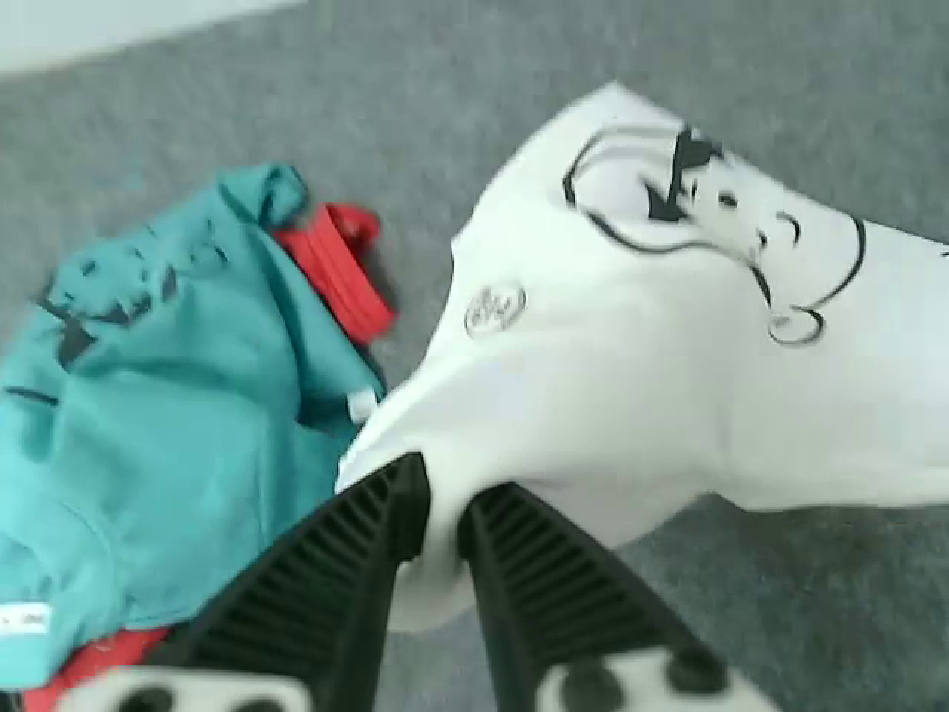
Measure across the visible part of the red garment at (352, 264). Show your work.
Real span ≈ 6.8 cm
Edge pixels: (314, 213), (394, 320)
Span in the image = √((394 - 314)² + (320 - 213)²) = 134 px
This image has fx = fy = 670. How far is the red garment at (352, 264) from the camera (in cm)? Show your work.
Depth = focal length × real span / span in the image = 670 × 6.8 / 134 = 34.0 cm
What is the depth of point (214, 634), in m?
0.084
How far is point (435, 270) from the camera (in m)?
0.355
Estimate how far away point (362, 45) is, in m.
0.405
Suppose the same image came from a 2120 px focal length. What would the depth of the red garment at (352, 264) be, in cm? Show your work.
Depth = focal length × real span / span in the image = 2120 × 6.8 / 134 = 107.6 cm
